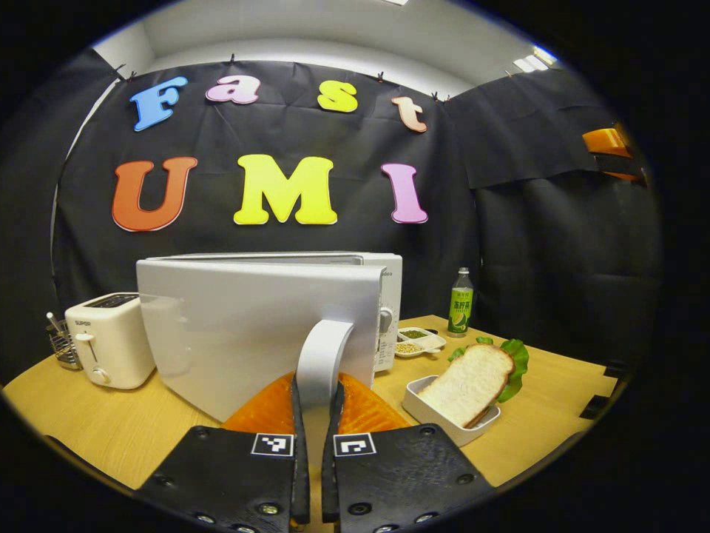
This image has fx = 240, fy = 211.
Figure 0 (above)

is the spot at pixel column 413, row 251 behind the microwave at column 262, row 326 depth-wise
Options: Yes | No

Yes

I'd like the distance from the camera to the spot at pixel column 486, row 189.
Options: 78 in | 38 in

38 in

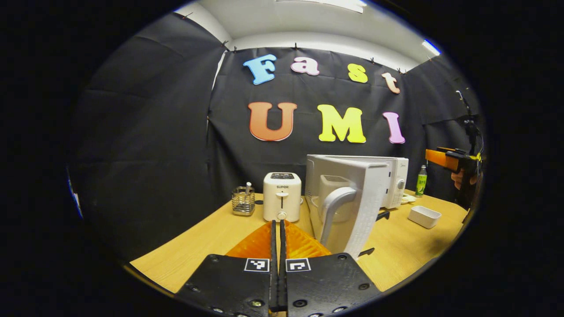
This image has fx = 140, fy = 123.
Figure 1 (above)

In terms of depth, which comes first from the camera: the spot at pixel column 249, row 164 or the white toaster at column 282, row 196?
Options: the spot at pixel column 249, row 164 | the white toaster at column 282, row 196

the white toaster at column 282, row 196

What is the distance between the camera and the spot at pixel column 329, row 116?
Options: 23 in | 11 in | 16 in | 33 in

33 in

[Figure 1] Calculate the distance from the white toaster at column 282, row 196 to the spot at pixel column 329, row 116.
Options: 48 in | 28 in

28 in

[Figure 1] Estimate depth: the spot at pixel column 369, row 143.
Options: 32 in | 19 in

32 in

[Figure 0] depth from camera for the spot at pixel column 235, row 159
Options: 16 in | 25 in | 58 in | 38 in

25 in

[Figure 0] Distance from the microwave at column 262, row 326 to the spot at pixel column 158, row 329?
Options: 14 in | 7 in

7 in

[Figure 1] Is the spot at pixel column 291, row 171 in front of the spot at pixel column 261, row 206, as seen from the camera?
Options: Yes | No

No

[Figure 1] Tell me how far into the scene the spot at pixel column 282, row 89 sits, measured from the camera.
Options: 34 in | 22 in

34 in

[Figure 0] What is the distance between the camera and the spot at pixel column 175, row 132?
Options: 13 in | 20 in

20 in

